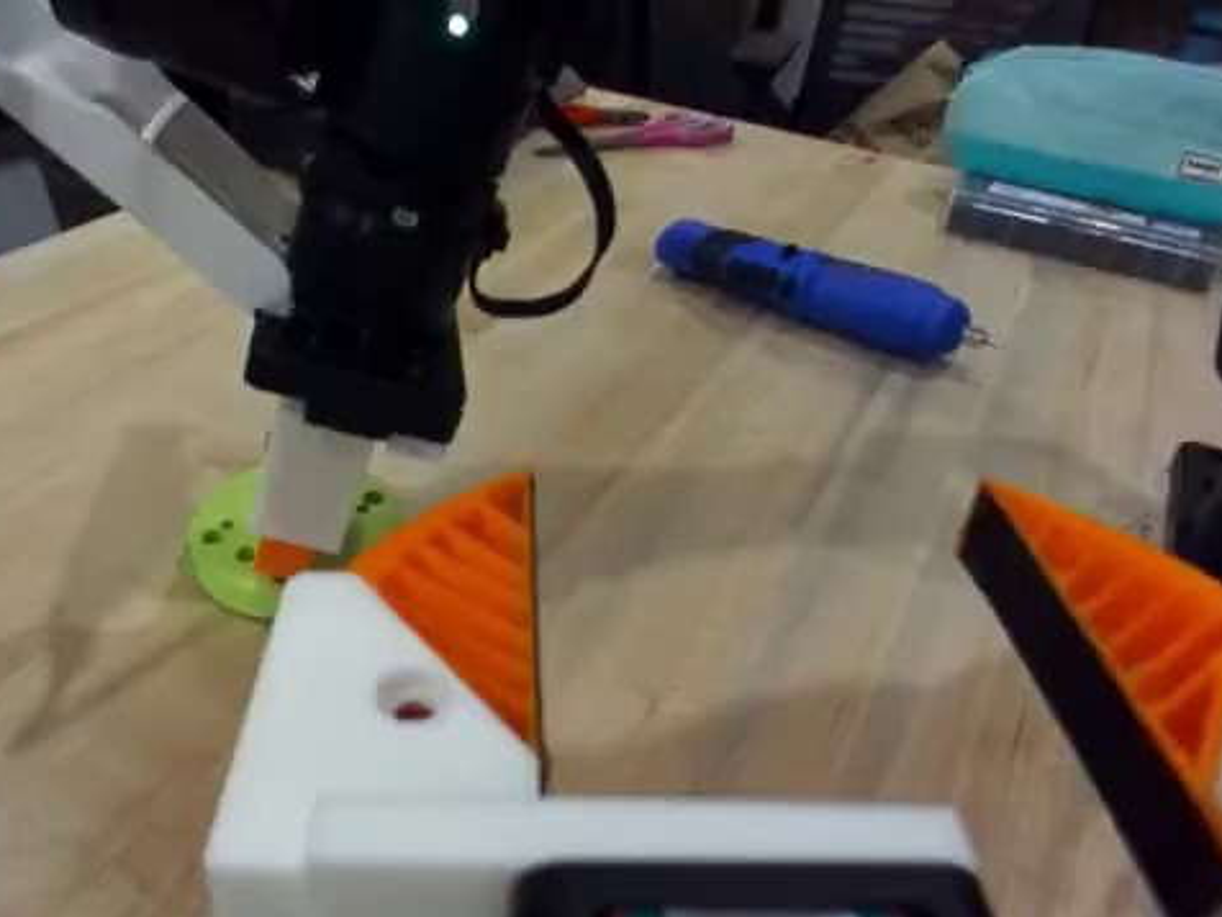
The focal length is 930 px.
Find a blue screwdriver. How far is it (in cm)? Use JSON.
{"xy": [869, 304], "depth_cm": 56.7}
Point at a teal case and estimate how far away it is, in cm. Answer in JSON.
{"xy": [1143, 132], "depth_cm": 68.9}
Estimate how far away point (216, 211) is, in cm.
26.4
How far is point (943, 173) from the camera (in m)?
0.856
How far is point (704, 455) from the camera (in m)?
0.492
